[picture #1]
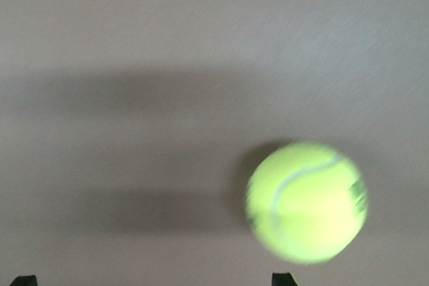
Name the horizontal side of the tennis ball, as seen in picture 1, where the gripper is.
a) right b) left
b

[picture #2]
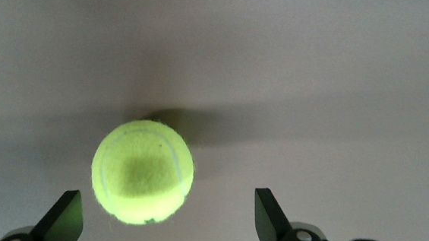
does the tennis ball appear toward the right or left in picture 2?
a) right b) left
b

